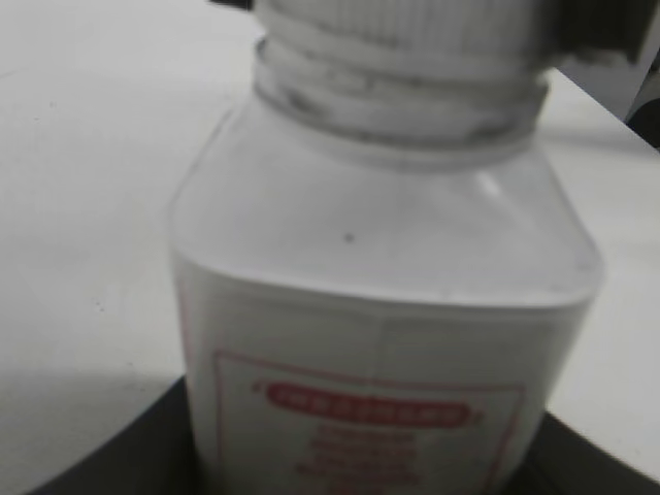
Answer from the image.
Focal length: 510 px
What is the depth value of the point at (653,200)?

The point at (653,200) sits about 30.5 cm away.

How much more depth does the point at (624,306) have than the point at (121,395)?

by 7.5 cm

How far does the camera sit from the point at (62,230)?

19.5 cm or so.

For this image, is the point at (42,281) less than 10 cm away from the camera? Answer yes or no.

no

